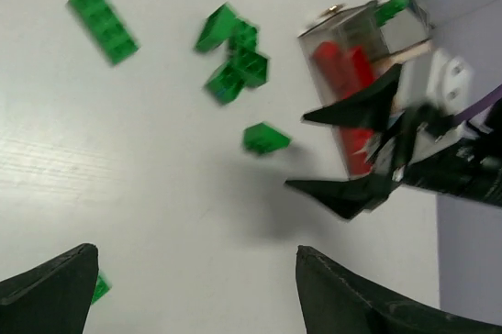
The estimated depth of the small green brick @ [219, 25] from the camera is 37 cm.
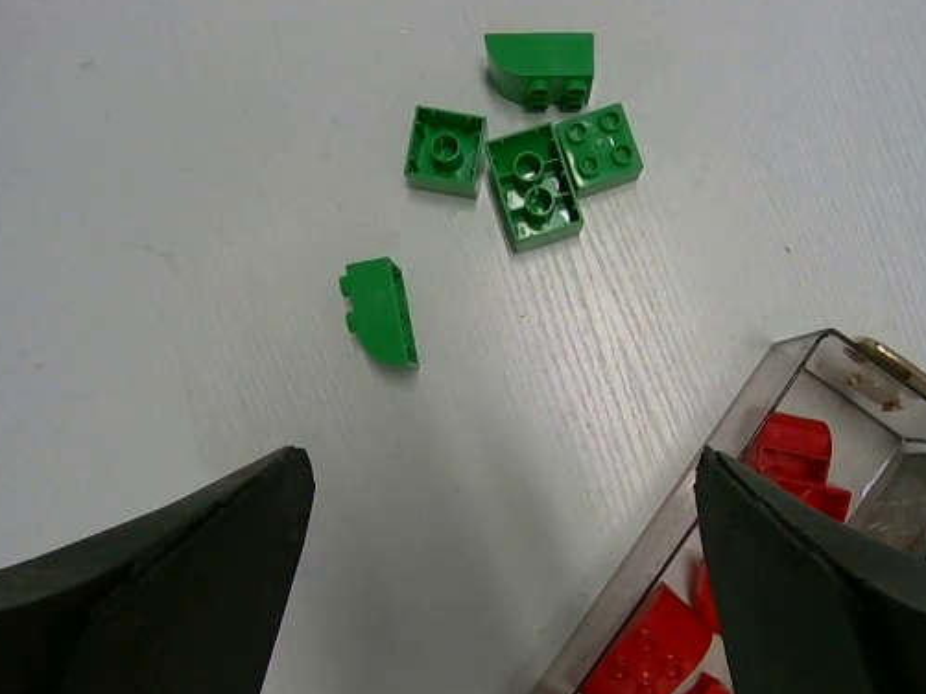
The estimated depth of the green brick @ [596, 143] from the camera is 32 cm.
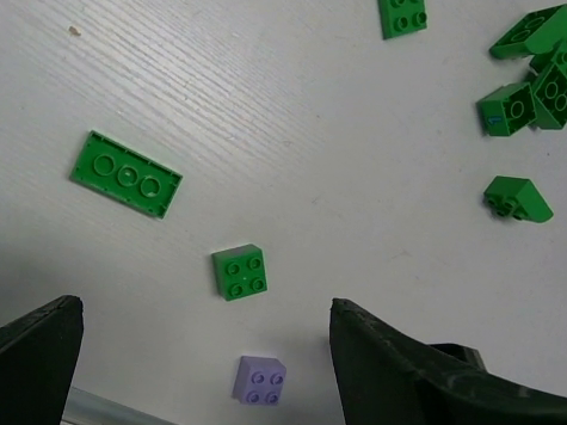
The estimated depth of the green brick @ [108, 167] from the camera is 30 cm.
